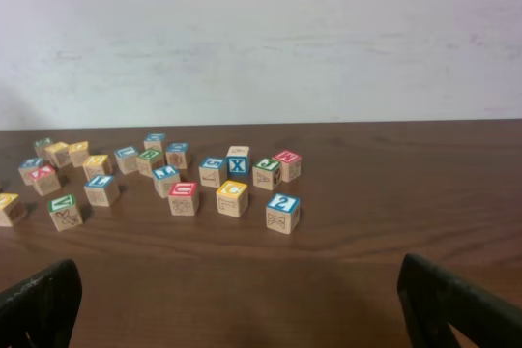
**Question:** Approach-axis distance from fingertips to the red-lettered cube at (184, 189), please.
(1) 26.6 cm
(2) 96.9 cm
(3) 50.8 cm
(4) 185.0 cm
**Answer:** 1

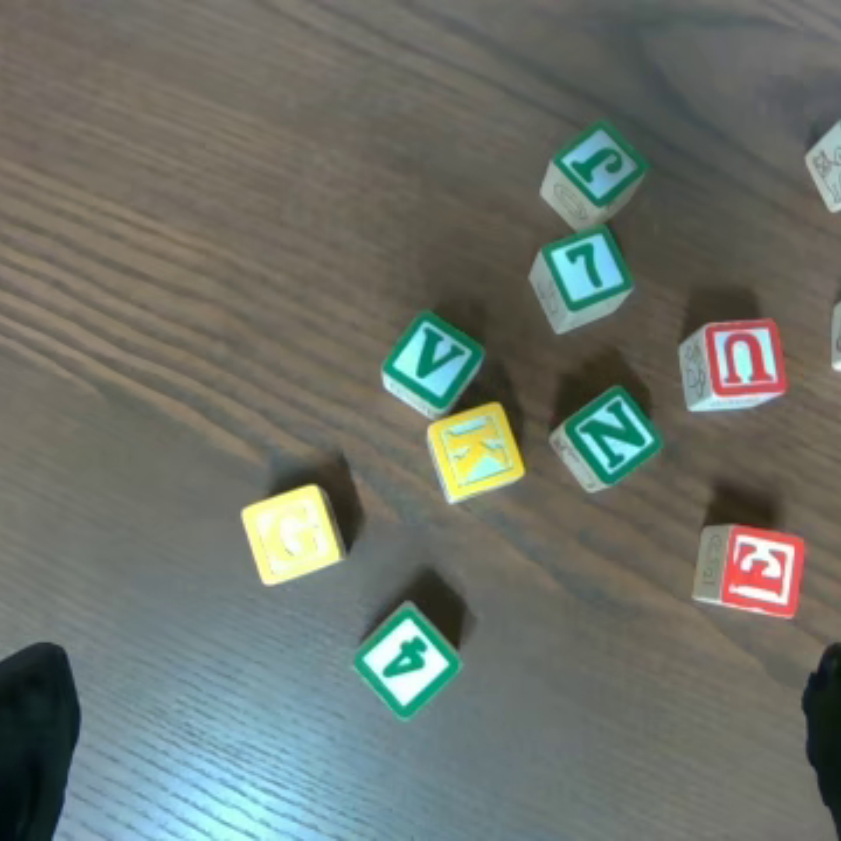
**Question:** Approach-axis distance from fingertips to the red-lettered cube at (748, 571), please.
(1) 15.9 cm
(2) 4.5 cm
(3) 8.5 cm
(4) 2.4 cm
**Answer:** 1

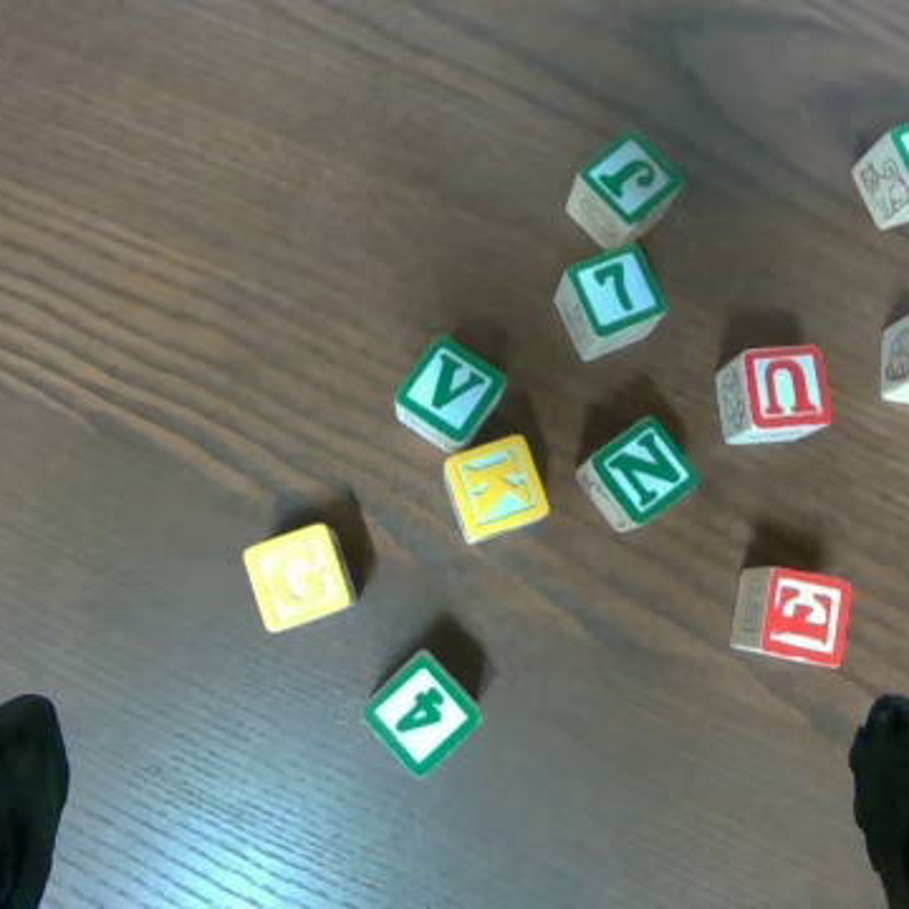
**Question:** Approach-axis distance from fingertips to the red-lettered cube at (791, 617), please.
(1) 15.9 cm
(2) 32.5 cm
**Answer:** 1

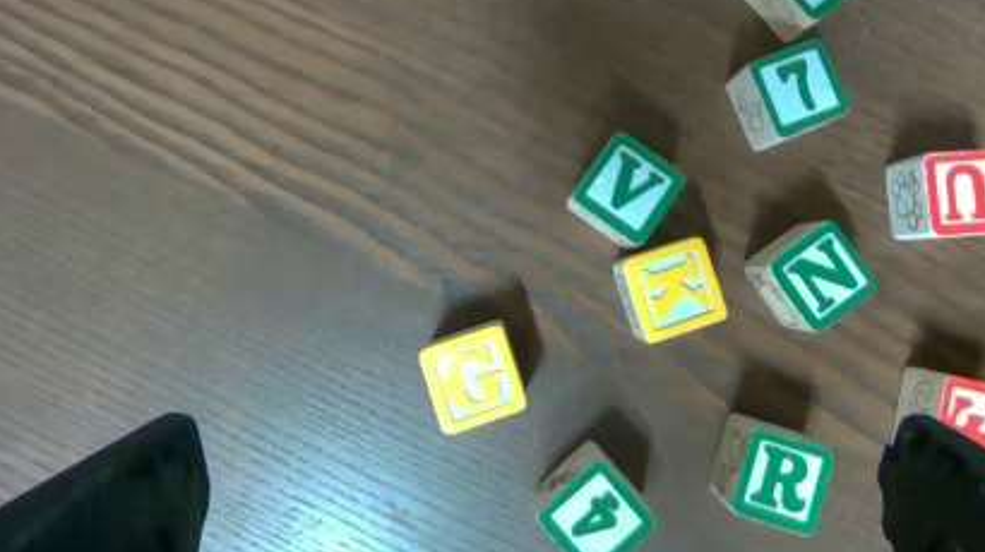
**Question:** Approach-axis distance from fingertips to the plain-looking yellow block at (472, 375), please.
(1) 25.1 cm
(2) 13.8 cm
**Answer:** 2

